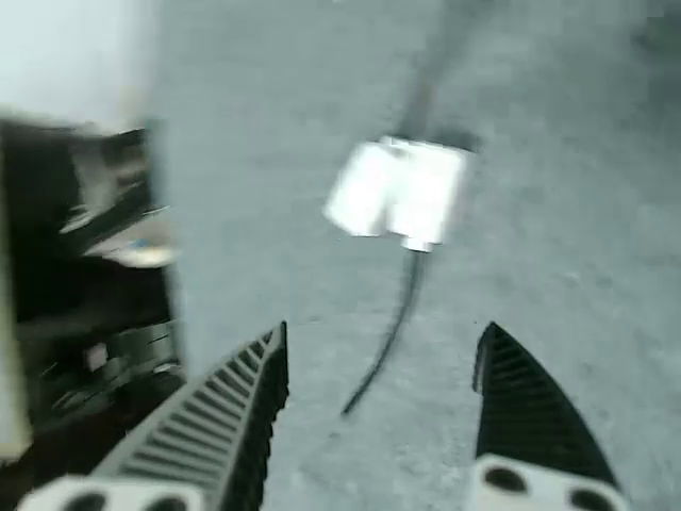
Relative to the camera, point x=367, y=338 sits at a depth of 0.299 m.
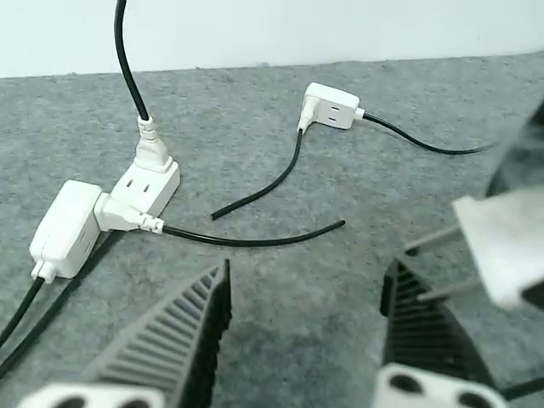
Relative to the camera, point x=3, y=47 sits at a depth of 0.349 m.
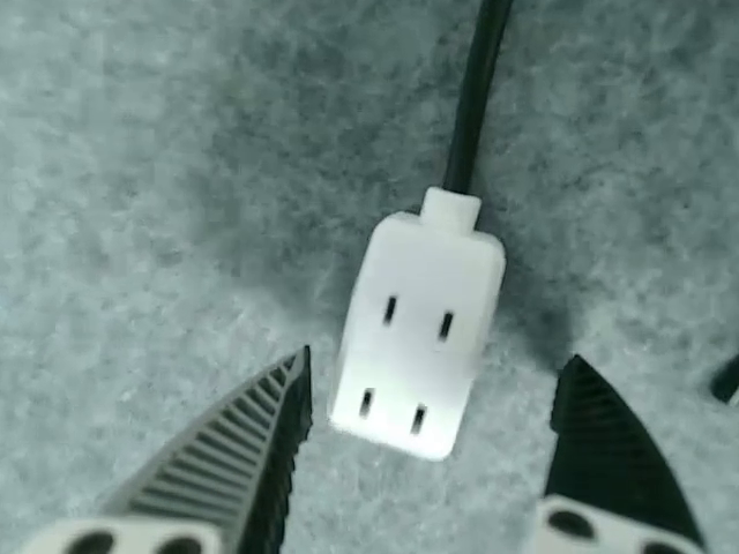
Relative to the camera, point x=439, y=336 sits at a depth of 0.108 m.
